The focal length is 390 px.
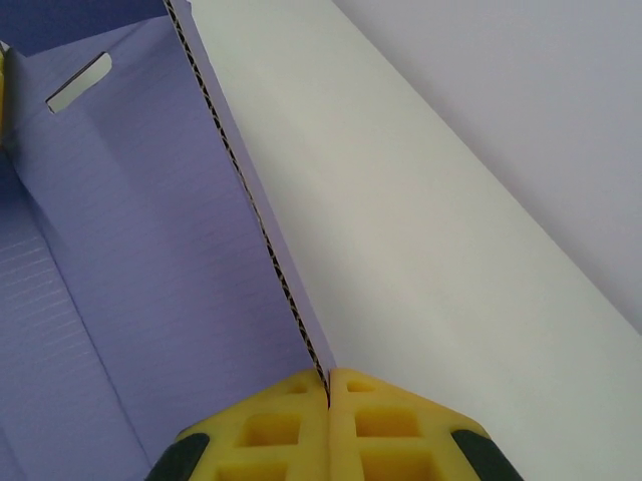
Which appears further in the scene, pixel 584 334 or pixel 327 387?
pixel 584 334

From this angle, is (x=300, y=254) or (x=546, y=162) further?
(x=546, y=162)

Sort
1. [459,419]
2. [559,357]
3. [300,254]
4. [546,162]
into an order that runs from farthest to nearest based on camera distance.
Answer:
[546,162]
[559,357]
[300,254]
[459,419]

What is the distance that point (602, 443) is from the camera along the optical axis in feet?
1.064

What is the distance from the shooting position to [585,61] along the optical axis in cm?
39.2

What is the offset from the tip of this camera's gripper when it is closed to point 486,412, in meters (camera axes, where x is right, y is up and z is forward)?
(0.120, -0.093, 0.196)

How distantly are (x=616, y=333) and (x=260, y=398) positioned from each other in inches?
18.96

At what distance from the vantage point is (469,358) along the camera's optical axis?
312 mm

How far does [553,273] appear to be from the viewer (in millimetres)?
430

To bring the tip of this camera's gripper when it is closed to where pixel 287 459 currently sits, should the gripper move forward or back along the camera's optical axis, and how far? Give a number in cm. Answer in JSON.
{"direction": "back", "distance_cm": 3.5}

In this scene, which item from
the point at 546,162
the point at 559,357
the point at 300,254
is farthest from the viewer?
the point at 546,162

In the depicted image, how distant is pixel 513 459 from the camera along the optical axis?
278mm

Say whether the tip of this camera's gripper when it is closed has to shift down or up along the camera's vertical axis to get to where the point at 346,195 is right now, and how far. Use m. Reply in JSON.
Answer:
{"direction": "up", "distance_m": 0.075}

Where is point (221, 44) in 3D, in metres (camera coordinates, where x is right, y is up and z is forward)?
(-0.102, 0.195, 0.389)

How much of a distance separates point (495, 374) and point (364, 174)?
0.208 metres

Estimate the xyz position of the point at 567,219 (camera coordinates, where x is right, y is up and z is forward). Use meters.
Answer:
(0.281, 0.023, 0.448)

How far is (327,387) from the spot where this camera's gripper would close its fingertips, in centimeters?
1.4

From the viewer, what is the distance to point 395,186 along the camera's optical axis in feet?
1.281

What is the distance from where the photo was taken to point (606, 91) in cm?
38.7

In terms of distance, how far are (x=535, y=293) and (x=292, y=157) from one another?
0.914 feet

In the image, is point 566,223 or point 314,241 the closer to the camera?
point 314,241

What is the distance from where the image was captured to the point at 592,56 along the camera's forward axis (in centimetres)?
38.6

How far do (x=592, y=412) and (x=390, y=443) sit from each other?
1.241ft

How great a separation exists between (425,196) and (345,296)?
0.167 m

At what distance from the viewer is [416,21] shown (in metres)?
0.490

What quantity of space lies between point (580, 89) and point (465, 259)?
0.218 metres

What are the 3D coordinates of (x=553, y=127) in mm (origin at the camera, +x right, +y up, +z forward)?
(254, 124, 429)
